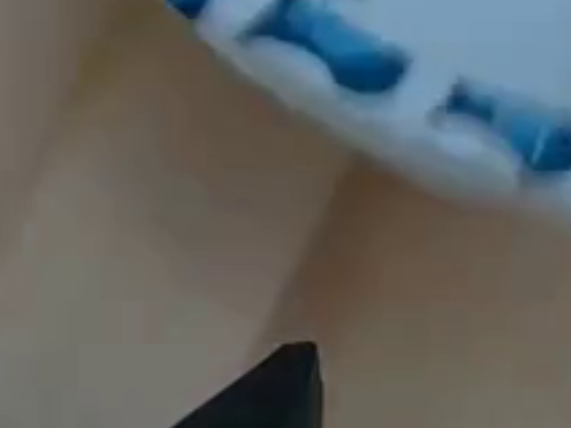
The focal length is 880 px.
[request] distance camera point (518, 77)
Tell me briefly.
[reply] Close to 16.7 cm.
[request] i need the depth for point (6, 36)
Tell me briefly.
[reply] Point (6, 36) sits about 16.8 cm away.
[request] Please report the distance between the lens and point (231, 128). Tell me briefly.
[reply] I'd estimate 17.2 cm.
